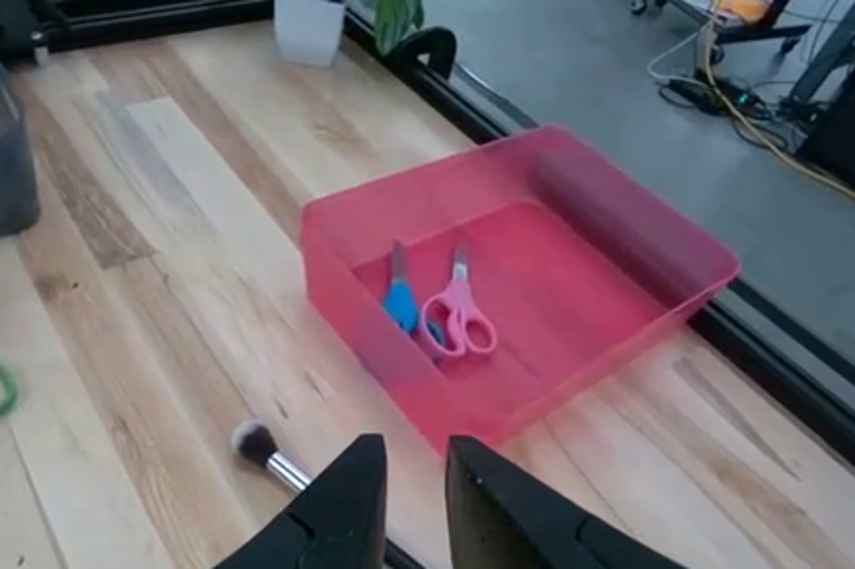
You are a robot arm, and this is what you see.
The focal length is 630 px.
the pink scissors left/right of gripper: Right
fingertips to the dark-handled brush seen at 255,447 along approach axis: 0.21 m
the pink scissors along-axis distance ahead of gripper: 0.32 m
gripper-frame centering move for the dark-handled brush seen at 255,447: Left 0.07 m, then down 0.12 m
